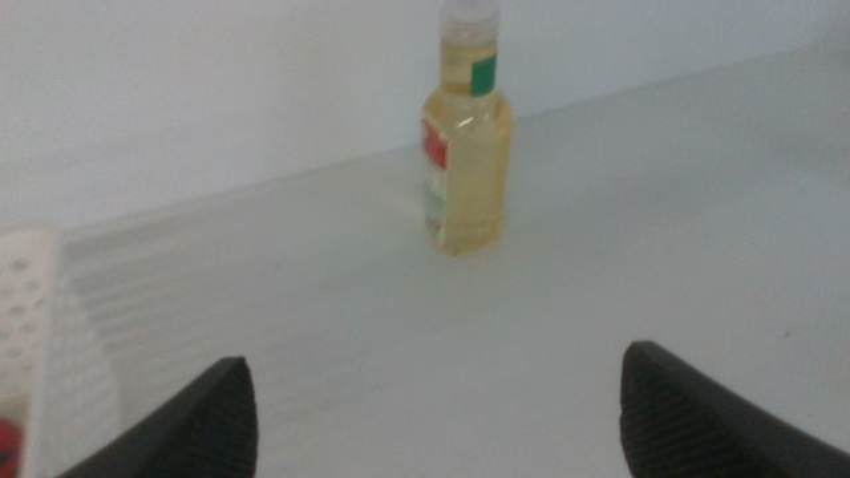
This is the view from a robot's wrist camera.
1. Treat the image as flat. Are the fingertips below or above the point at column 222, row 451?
Above
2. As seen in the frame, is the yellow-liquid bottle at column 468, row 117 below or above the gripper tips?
Above
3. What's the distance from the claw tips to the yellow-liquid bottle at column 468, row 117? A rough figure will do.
About 13 inches
